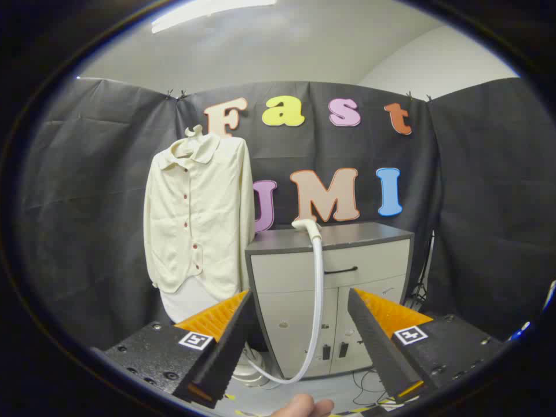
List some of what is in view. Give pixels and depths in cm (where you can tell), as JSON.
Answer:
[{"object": "hanger", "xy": [194, 135]}, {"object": "cream buttoned shirt", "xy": [197, 226], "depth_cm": 56.4}, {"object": "cabinet", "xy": [333, 289], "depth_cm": 51.3}]

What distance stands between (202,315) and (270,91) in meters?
1.191

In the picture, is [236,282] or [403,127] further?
[403,127]

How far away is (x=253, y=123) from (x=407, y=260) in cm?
101.5

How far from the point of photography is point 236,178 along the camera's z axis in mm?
575

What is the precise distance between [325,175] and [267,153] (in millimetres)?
321

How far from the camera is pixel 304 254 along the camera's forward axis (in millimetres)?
507

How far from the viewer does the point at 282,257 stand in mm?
509

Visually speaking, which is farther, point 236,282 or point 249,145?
point 249,145

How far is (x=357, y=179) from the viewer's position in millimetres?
921

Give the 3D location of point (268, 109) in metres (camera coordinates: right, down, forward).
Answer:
(-0.072, -0.626, 0.919)

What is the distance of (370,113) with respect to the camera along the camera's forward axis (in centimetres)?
89.1

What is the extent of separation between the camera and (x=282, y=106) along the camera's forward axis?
3.004 ft

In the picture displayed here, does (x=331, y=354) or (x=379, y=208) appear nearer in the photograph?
(x=331, y=354)

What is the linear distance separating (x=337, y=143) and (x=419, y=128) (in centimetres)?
62.1

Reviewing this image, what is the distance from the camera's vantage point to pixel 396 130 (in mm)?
884

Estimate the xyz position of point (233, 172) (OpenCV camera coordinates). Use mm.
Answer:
(-140, -129, 573)

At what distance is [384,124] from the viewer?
0.890 m
